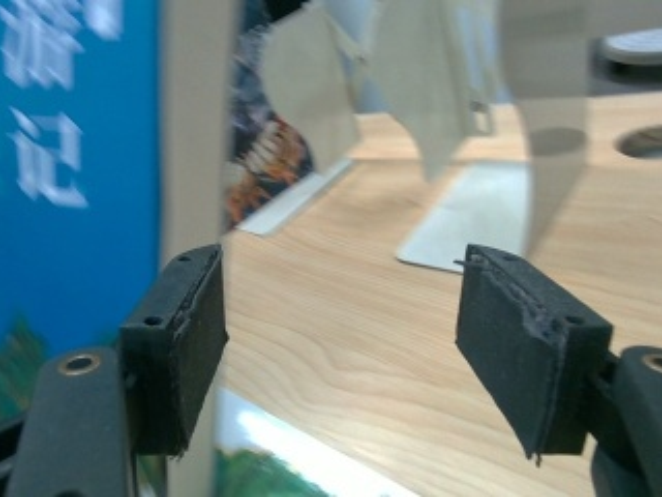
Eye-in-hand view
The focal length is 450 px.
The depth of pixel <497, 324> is 3.5 inches.
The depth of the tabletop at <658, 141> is 12.8 inches.
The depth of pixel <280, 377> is 10.2 inches.
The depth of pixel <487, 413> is 8.0 inches.
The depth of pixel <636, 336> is 8.3 inches.
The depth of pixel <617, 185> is 11.9 inches.
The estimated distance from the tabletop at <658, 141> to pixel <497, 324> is 12.6 inches.
